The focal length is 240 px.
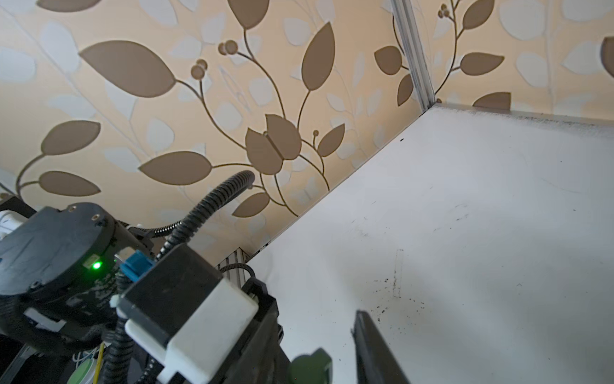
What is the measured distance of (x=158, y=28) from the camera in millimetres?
489

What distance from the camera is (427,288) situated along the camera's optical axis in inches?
14.13

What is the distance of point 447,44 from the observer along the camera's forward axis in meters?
0.582

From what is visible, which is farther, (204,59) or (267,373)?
(204,59)

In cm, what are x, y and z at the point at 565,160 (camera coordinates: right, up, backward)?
(42.9, 4.9, -37.4)

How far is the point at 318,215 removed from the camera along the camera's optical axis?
0.632 m

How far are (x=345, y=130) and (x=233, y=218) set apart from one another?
40.7cm

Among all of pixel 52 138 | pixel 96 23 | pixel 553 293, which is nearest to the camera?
pixel 553 293

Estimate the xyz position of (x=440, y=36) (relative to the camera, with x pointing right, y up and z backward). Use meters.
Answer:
(0.339, 0.370, -0.585)

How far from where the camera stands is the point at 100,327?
0.562ft

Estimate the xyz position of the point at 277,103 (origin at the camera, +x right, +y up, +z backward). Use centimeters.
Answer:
(-7.3, 21.5, -61.4)

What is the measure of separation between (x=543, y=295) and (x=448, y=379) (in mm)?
151

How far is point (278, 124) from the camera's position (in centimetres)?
63.5

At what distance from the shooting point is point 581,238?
295 millimetres

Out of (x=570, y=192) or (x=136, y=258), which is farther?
(x=570, y=192)

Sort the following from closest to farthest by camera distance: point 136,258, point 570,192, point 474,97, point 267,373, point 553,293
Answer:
point 267,373, point 136,258, point 553,293, point 570,192, point 474,97

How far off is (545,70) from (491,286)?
0.414 metres

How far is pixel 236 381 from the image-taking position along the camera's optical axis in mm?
66

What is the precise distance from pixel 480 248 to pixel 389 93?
507 mm

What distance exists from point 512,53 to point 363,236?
464 mm

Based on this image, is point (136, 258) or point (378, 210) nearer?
point (136, 258)

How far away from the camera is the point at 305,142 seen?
2.221 feet

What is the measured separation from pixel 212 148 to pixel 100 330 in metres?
0.479
